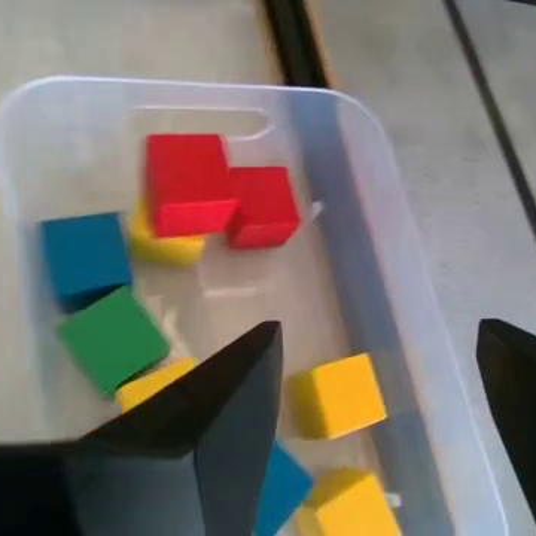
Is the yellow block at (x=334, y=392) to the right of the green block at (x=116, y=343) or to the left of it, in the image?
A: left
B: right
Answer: B
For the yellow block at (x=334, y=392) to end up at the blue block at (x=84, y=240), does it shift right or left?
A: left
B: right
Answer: A
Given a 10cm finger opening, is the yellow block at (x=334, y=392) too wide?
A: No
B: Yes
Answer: A
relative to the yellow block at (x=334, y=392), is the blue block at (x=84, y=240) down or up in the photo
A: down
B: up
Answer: B
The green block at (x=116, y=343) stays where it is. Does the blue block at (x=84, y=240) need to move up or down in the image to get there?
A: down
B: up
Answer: A
